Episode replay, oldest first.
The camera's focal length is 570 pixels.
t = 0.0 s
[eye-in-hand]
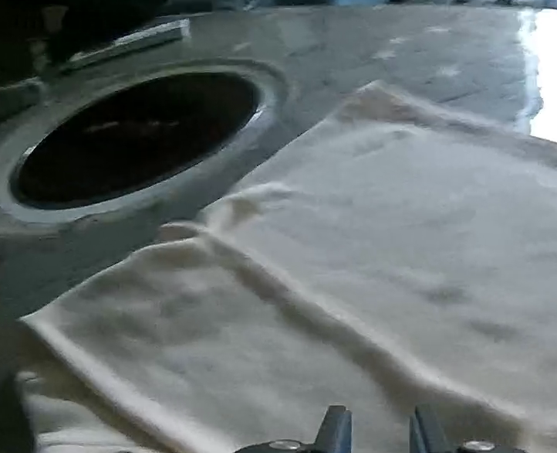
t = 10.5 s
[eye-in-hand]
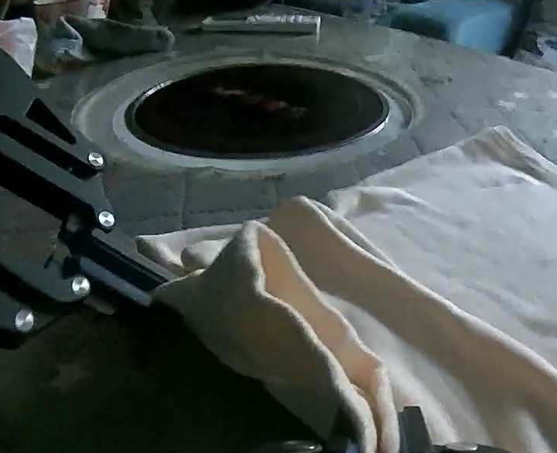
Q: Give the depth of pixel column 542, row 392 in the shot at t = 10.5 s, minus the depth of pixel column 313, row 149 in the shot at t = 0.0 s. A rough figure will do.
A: -7 inches
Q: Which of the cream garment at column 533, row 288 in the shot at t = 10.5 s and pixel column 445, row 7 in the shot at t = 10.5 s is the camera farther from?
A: Pixel column 445, row 7 in the shot at t = 10.5 s
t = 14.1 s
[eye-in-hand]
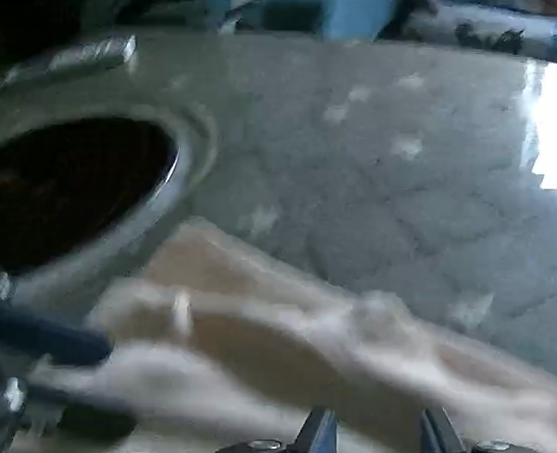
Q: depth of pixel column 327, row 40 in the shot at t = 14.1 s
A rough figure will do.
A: Approximately 22 inches
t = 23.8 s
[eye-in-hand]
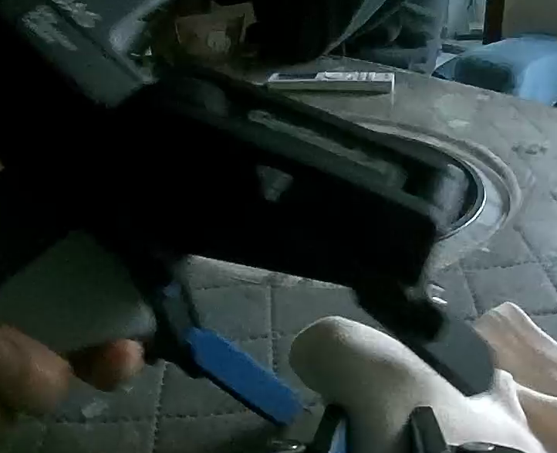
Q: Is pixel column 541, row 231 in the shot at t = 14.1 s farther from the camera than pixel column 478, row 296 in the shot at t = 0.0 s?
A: Yep
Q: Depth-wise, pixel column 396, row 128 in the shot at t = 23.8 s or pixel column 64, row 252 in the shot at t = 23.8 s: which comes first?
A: Pixel column 64, row 252 in the shot at t = 23.8 s
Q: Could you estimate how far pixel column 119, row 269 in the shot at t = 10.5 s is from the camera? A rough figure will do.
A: Approximately 9 inches
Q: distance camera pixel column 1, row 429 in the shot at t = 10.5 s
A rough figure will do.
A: Approximately 8 inches
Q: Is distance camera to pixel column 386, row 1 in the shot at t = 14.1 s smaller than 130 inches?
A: Yep
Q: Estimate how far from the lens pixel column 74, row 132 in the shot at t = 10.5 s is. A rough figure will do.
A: Approximately 9 inches
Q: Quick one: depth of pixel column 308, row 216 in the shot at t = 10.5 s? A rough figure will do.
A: Approximately 11 inches
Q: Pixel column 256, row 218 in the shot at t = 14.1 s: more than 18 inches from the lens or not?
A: Nope
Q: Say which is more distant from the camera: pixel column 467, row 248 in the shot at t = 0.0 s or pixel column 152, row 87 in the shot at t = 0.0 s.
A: Pixel column 152, row 87 in the shot at t = 0.0 s
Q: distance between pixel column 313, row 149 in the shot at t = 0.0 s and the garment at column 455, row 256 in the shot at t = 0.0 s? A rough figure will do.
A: Approximately 5 inches
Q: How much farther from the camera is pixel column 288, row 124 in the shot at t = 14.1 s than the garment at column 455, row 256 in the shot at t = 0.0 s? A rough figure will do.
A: 6 inches
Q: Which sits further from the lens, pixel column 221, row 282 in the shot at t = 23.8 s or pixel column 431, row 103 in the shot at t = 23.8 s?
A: Pixel column 431, row 103 in the shot at t = 23.8 s
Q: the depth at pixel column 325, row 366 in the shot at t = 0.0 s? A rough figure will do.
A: Approximately 8 inches
